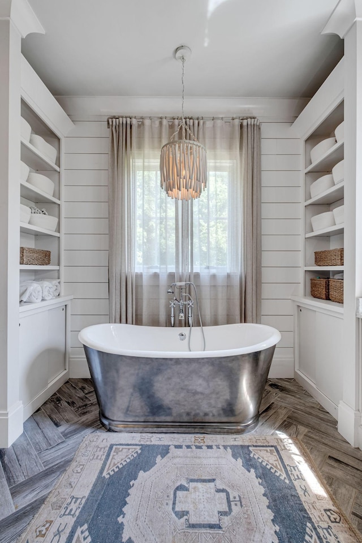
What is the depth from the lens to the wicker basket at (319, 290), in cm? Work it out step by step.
Opposite edges: (320, 278), (320, 299)
Real size across the view ≈ 18.6 cm
Size in pixels = 299 - 278 = 21 px
Focal length ≈ 280 px
Distance from the camera = focal length × real size / size in pixels = 280 × 18.6 / 21 = 248.0 cm
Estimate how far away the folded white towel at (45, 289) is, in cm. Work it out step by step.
Opposite edges: (43, 280), (49, 300)
Real size across the view ≈ 17.2 cm
Size in pixels = √((49 - 43)² + (300 - 280)²) = 21 px
Distance from the camera = focal length × real size / size in pixels = 280 × 17.2 / 21 = 229.3 cm
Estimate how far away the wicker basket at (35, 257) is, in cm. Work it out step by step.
Opposite edges: (19, 255), (50, 257)
Real size across the view ≈ 25.4 cm
Size in pixels = √((50 - 19)² + (257 - 255)²) = 31 px
Distance from the camera = focal length × real size / size in pixels = 280 × 25.4 / 31 = 229.4 cm
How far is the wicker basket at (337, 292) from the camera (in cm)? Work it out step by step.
Opposite edges: (336, 278), (336, 302)
Real size across the view ≈ 18.5 cm
Size in pixels = 302 - 278 = 24 px
Distance from the camera = focal length × real size / size in pixels = 280 × 18.5 / 24 = 215.8 cm
